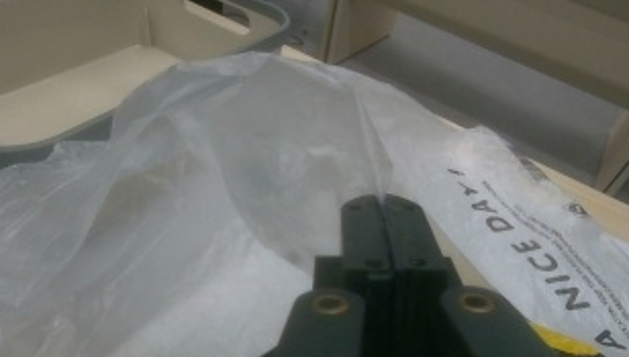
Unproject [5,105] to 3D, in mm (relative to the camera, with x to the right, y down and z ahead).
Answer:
(-255, -60, 383)

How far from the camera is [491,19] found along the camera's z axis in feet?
4.927

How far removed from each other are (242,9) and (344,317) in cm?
39.6

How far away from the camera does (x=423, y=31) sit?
248.2cm

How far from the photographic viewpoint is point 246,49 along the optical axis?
1.124 feet

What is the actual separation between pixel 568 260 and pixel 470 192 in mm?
74

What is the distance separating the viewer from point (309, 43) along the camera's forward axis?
209.3 cm

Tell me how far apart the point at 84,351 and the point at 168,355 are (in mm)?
43

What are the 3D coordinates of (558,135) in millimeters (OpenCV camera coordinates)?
(1063, -187, 1884)

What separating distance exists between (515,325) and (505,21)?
164.0 centimetres

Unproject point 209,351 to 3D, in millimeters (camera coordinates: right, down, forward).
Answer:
(-59, 97, 247)

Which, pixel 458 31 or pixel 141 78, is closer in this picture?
pixel 141 78

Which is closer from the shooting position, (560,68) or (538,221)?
(538,221)

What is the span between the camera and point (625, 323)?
228 millimetres

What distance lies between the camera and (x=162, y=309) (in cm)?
26.3

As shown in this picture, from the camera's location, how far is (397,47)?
226.3 cm

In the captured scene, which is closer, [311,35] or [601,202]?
[601,202]

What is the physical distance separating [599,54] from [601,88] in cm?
11.8

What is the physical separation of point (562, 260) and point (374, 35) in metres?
2.096

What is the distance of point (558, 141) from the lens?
1.847 meters

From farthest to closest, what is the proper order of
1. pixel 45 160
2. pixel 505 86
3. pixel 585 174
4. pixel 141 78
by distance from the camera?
pixel 505 86 > pixel 585 174 > pixel 141 78 > pixel 45 160

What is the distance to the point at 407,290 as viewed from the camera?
0.077m

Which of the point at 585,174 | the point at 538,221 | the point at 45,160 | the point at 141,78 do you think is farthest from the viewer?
the point at 585,174
